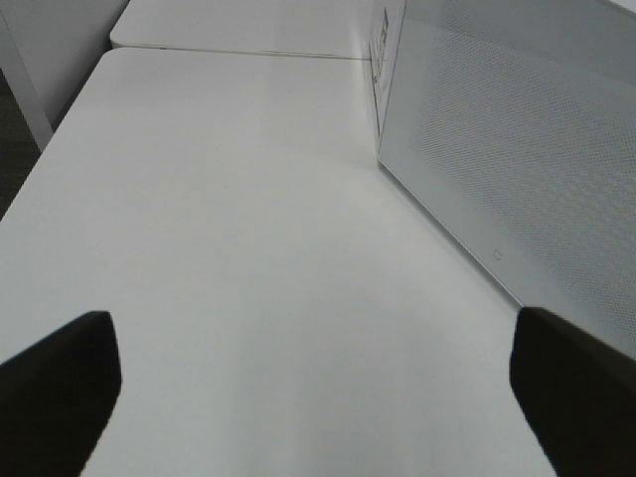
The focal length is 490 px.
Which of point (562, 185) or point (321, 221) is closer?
point (562, 185)

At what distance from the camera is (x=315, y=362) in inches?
14.85

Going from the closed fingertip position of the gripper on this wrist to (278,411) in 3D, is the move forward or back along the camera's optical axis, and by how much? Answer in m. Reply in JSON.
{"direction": "forward", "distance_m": 0.229}

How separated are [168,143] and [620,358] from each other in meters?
0.519

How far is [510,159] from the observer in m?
0.358

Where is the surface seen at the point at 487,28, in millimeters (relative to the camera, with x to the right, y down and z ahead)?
(118, -130, 340)

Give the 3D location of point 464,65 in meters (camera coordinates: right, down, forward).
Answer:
(0.112, -0.114, 0.371)

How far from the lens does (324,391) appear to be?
1.187 ft

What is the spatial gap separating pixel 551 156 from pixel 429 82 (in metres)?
0.129

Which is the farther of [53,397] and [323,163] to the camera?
[323,163]

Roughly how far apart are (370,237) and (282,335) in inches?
5.24

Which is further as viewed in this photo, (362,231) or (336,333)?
(362,231)

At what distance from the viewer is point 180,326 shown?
0.394 meters

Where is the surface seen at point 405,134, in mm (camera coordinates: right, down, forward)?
(86, -78, 467)

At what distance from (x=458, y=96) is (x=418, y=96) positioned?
0.169 ft

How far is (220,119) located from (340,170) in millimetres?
163

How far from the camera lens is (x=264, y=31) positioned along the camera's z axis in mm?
731

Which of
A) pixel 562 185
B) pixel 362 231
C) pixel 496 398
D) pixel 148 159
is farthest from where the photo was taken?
pixel 148 159

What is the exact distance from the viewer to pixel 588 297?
33.4 cm

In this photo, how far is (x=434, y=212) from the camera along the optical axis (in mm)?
468

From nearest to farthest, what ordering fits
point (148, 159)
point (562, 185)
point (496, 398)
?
point (562, 185) → point (496, 398) → point (148, 159)

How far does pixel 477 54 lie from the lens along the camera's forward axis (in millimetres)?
356

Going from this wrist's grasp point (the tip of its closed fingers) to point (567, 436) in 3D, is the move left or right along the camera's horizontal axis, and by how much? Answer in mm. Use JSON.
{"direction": "right", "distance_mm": 51}

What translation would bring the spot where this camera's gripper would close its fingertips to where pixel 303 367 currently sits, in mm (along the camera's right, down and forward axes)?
(-9, 83, 253)

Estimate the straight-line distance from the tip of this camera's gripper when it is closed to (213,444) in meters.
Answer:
0.254

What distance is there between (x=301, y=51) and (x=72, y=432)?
0.661m

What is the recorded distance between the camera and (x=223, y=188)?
0.505m
